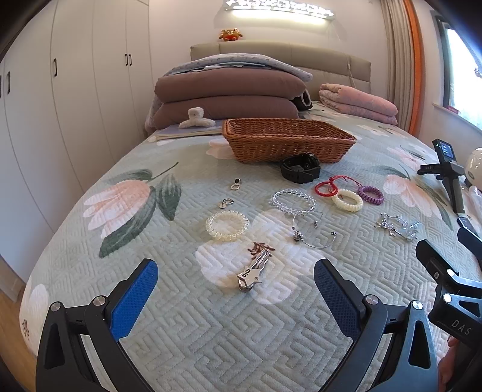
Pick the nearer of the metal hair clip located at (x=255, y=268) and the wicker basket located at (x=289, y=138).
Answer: metal hair clip
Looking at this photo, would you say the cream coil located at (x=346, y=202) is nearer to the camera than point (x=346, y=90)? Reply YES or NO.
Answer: YES.
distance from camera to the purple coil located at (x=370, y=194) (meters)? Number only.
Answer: 0.275
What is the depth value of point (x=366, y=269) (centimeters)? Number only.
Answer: 16.6
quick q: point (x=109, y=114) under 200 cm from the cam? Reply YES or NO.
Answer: YES.
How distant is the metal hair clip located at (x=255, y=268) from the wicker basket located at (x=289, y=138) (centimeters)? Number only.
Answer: 23.6
